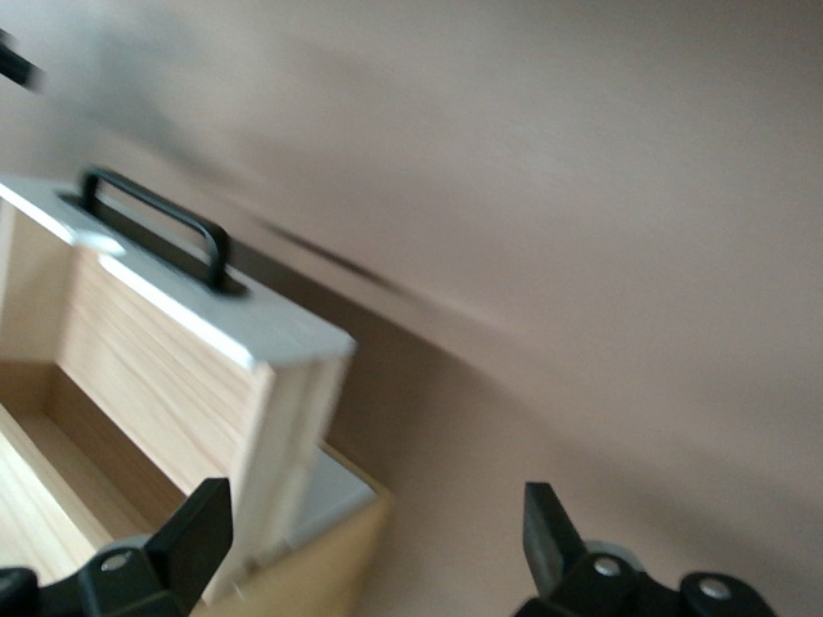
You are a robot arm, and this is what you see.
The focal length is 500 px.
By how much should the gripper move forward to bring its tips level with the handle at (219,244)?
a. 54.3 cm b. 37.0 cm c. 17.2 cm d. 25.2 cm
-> c
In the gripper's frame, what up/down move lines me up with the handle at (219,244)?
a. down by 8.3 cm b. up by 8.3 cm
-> b
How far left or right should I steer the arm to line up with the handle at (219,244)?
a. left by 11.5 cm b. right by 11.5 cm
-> a
